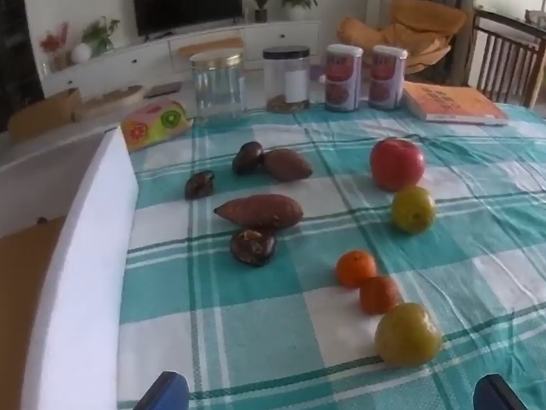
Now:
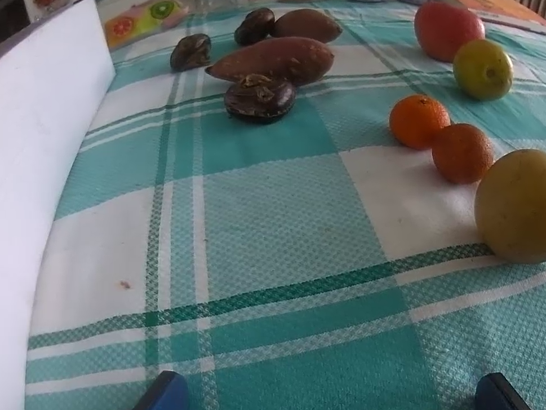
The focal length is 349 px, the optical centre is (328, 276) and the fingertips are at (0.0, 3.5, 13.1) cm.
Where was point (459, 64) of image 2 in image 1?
[394, 207]
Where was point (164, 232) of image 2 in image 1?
[201, 345]
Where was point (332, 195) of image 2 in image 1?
[297, 324]
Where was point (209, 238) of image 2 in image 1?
[227, 350]
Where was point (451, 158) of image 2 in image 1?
[370, 299]
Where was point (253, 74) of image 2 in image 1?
[248, 230]
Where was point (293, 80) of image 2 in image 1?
[275, 231]
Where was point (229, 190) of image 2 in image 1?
[237, 319]
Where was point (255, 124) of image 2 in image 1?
[251, 267]
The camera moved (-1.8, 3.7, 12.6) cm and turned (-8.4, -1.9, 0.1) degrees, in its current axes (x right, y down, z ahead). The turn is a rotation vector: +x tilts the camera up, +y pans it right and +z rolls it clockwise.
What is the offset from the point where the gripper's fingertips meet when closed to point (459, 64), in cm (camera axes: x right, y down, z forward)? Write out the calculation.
Match in image 1: (394, 207)
Lens distortion: too large to triangulate
Estimated depth ≈ 21.0 cm
Right of the camera ≈ 9.7 cm
Down from the camera ≈ -15.7 cm
Offset = (right, down, depth) − fingertips = (9.7, -15.7, 21.0) − (0.0, 3.5, 13.1) = (9.7, -19.2, 7.9) cm
Between the fingers? no
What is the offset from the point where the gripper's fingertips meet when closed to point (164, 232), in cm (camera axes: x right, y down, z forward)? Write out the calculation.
Match in image 1: (201, 345)
Lens distortion: too large to triangulate
Estimated depth ≈ 15.0 cm
Right of the camera ≈ -7.7 cm
Down from the camera ≈ -2.0 cm
Offset = (right, down, depth) − fingertips = (-7.7, -2.0, 15.0) − (0.0, 3.5, 13.1) = (-7.7, -5.5, 1.9) cm
Between the fingers? no
